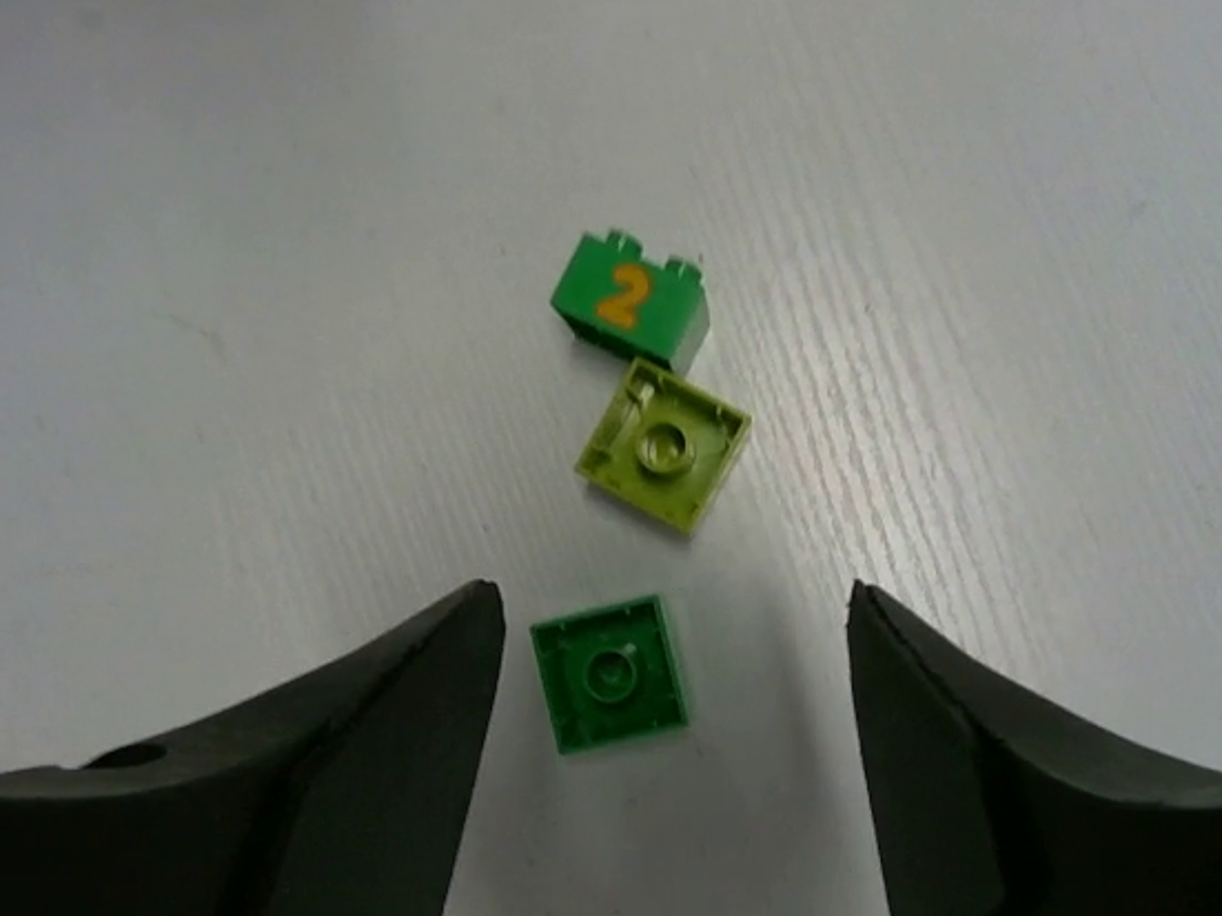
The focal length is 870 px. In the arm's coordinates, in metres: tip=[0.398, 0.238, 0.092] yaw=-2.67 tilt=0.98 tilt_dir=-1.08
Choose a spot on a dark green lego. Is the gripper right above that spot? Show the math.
Dark green lego: at (611, 673)
Going straight down, the gripper lands at: (693, 597)
Offset right in the picture ≈ -0.019 m
Offset up in the picture ≈ -0.017 m
Picture right, in the arm's axes = (cos(yaw), sin(yaw)) = (cos(-2.67), sin(-2.67)) = (-0.891, -0.454)
Picture up, in the arm's axes = (-sin(yaw), cos(yaw)) = (0.454, -0.891)
Move = offset right * picture right + offset up * picture up = -0.019 * (-0.891, -0.454) + (-0.017) * (0.454, -0.891) = (0.009, 0.024) m
New position = tip + move = (0.398, 0.238) + (0.009, 0.024) = (0.407, 0.262) m
Distance to move = sqrt(0.009^2 + 0.024^2) = 0.026 m
Lined up (within 0.02 m)? 0.026 >= 0.02, so no
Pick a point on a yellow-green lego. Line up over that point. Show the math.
Yellow-green lego: at (662, 442)
Going straight down, the gripper lands at: (693, 597)
Offset right in the picture ≈ -0.008 m
Offset up in the picture ≈ 0.039 m
Picture right, in the arm's axes = (cos(yaw), sin(yaw)) = (cos(-2.67), sin(-2.67)) = (-0.891, -0.454)
Picture up, in the arm's axes = (-sin(yaw), cos(yaw)) = (0.454, -0.891)
Move = offset right * picture right + offset up * picture up = -0.008 * (-0.891, -0.454) + 0.039 * (0.454, -0.891) = (0.025, -0.031) m
New position = tip + move = (0.398, 0.238) + (0.025, -0.031) = (0.423, 0.207) m
Distance to move = sqrt(0.025^2 + (-0.031)^2) = 0.040 m
Already lined up (within 0.02 m)? 0.040 >= 0.02, so no
